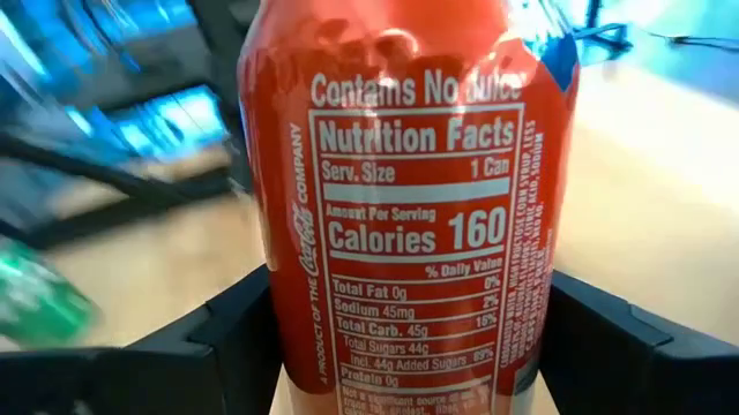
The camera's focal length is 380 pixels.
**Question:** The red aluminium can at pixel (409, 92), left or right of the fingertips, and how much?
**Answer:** Left by 0.2 in.

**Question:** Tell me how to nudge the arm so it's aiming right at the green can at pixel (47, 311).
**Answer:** Left by 12.7 in and down by 6.3 in.

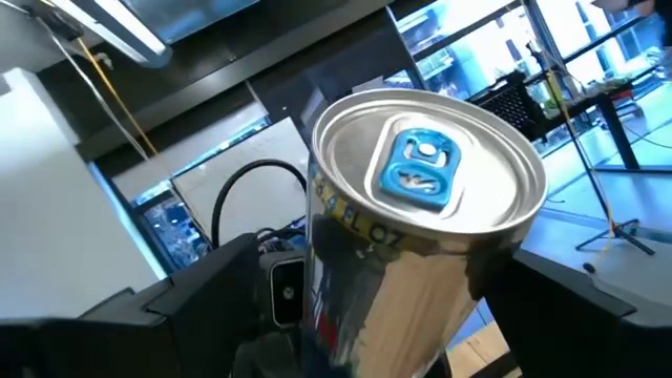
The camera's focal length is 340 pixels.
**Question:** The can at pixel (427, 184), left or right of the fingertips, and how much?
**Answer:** Right by 0.3 in.

